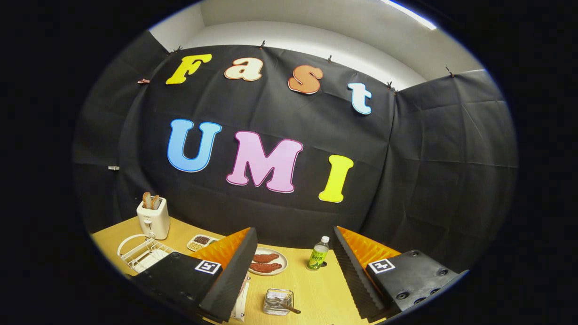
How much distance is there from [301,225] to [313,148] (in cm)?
48.6

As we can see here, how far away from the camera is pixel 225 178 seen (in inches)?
28.51

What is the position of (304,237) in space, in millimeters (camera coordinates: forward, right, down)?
(774, 83, 488)

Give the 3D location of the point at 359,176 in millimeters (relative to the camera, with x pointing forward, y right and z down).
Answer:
(832, 408, 90)

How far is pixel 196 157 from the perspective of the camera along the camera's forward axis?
70.0 centimetres

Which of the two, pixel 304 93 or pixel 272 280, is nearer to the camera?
pixel 272 280

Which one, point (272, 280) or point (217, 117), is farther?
point (217, 117)

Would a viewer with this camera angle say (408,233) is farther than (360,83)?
No

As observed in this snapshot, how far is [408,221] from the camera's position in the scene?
60.7 cm

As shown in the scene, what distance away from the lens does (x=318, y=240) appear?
30.97 inches

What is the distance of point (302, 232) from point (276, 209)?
0.216 meters

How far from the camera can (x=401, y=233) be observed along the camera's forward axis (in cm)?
61.2

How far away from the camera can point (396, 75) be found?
2.949ft

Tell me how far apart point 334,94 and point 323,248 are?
91.4 cm

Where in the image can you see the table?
(317, 292)

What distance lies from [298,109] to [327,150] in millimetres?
294

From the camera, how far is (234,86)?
729mm

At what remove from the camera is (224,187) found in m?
0.723
